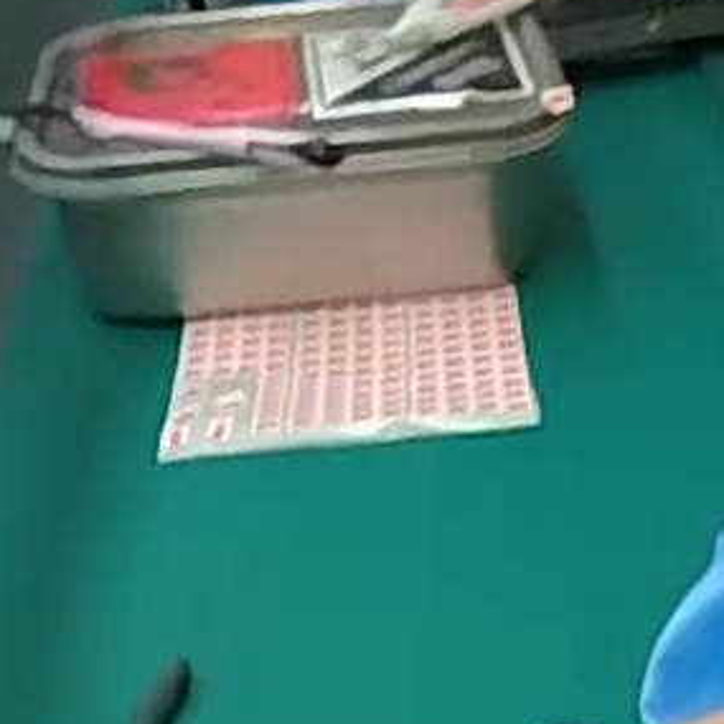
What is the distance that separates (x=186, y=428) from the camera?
2.088 ft

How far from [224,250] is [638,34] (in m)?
0.315

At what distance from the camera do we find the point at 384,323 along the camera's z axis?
683mm

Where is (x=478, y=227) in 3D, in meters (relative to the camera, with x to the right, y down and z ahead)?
(0.053, -0.061, 0.694)

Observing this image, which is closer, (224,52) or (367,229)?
(367,229)

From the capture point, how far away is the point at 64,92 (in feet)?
2.442

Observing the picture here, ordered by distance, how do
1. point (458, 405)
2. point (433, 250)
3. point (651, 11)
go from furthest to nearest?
point (651, 11) → point (433, 250) → point (458, 405)

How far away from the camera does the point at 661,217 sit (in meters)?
0.744

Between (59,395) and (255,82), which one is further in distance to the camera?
(255,82)

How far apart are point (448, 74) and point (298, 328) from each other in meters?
0.135

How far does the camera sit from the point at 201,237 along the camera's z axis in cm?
67.2

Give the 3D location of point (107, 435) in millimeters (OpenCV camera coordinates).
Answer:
(-104, 30, 637)

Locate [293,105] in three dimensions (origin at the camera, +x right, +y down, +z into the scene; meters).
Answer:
(-0.031, -0.116, 0.699)

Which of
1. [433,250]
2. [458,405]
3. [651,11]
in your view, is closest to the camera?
[458,405]

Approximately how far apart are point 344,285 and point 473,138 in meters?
0.097

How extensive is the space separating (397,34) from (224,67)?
0.084 m

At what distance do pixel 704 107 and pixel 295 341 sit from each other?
269 millimetres

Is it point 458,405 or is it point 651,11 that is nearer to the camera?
point 458,405

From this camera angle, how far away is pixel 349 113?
672 millimetres

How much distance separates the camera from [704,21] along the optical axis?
0.857 meters

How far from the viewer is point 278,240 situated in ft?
2.214

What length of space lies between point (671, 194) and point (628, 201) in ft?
0.076

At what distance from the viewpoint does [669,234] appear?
0.737 metres
